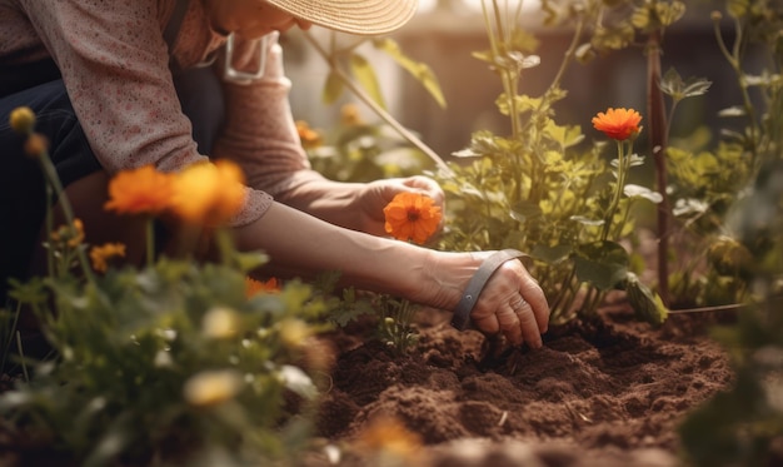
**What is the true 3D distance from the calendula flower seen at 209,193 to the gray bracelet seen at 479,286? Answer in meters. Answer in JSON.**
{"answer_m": 0.340}

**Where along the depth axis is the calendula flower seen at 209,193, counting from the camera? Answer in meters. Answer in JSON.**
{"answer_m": 0.852}

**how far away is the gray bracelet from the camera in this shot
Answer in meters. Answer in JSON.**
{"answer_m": 1.128}

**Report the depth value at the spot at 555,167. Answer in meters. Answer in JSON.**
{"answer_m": 1.252}

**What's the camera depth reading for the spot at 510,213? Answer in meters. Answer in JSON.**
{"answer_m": 1.247}

